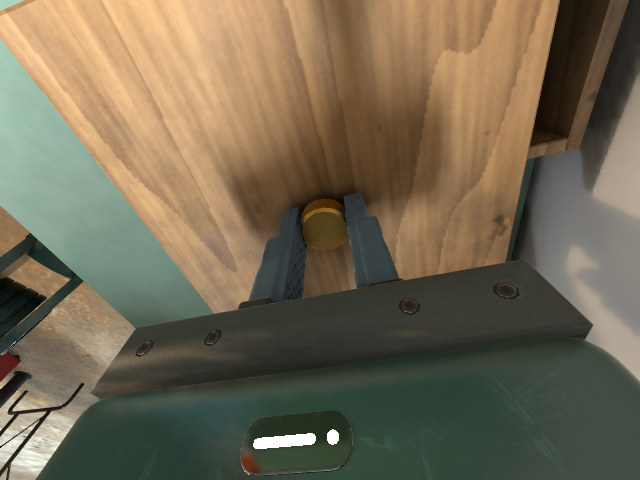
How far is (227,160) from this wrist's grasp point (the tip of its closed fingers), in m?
0.06

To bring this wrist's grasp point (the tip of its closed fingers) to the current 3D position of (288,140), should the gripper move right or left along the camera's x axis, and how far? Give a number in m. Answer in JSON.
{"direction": "left", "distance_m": 0.019}

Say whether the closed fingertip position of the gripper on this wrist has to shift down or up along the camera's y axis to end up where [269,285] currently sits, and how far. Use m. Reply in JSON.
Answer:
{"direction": "down", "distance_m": 0.032}

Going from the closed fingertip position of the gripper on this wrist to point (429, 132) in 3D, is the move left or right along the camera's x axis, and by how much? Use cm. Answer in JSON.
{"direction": "right", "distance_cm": 5.3}

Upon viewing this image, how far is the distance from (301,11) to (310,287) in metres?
0.16

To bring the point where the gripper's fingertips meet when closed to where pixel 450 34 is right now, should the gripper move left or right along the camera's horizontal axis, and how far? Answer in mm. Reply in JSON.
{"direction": "right", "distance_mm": 52}

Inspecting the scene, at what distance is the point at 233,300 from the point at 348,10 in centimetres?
19.2

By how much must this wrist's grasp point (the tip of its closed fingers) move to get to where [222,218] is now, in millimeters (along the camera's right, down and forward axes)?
(-65, 1, 6)

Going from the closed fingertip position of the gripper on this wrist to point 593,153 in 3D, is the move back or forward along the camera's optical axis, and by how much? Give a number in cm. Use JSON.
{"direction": "forward", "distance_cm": 2.5}

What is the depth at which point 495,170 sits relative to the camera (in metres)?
0.14

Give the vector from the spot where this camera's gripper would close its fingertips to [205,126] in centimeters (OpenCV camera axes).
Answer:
(-6.1, -4.3, -2.5)

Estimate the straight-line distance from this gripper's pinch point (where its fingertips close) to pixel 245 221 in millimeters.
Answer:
51

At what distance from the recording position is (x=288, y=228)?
12.9 cm

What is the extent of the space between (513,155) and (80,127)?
0.23m

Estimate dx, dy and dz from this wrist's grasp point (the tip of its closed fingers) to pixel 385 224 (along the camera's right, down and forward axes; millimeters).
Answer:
(39, 5, 8)

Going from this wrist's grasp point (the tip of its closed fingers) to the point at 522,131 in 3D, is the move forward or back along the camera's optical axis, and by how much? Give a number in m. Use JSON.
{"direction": "back", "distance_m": 0.024}

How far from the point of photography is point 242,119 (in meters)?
0.12

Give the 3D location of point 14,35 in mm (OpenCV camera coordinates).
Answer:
(-131, -88, 107)

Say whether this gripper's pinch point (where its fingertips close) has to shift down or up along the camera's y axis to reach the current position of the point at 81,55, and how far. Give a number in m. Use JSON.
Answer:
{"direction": "up", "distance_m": 0.067}

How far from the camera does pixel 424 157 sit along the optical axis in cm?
13.5
